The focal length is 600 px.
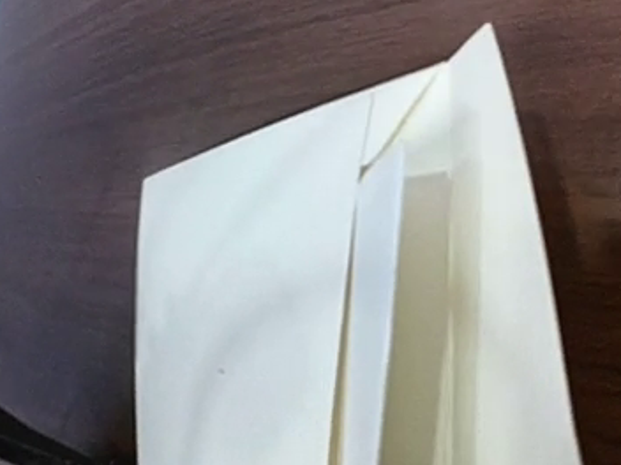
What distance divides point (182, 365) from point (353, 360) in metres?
0.059

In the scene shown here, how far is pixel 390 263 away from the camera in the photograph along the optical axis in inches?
4.27

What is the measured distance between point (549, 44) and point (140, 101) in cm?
12.7

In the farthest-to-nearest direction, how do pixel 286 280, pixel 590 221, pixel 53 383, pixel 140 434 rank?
pixel 53 383 > pixel 140 434 > pixel 286 280 > pixel 590 221

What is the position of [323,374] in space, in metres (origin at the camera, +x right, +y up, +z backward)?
(0.003, -0.029, -0.118)

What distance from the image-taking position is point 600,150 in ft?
0.315

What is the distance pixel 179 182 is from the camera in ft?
0.539

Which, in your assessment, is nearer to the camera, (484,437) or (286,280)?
(484,437)

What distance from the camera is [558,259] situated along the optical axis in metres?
0.098

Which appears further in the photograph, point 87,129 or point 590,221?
point 87,129

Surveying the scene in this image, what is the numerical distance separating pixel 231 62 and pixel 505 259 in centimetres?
9.4

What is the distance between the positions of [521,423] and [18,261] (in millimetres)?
207

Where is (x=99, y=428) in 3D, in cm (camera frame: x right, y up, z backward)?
(-6.8, -6.2, -17.8)

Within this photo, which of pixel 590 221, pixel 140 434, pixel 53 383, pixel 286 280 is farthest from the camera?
pixel 53 383

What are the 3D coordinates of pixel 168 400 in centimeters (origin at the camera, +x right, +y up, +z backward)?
(-3.9, -4.5, -15.5)

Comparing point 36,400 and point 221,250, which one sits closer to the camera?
point 221,250

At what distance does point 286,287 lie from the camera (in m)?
0.130

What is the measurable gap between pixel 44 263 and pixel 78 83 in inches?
2.71

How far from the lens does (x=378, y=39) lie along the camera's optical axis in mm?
129

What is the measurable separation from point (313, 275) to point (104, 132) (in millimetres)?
108

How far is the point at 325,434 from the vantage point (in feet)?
0.378

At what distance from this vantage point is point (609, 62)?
0.096 m

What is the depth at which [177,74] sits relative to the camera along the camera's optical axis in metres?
0.173
